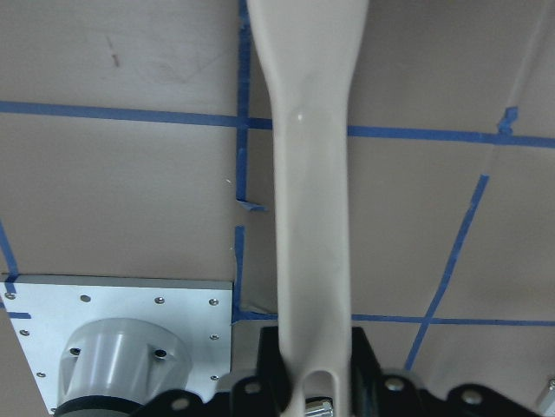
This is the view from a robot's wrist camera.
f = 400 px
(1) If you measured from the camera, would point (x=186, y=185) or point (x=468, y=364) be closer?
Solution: point (x=186, y=185)
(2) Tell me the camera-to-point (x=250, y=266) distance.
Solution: about 446 millimeters
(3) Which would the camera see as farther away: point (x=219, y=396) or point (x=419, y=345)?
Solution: point (x=419, y=345)
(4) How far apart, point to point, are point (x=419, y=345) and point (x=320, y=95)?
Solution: about 497 millimeters
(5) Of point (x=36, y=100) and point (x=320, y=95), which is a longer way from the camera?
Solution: point (x=36, y=100)
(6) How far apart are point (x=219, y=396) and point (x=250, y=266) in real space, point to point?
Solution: about 330 millimeters
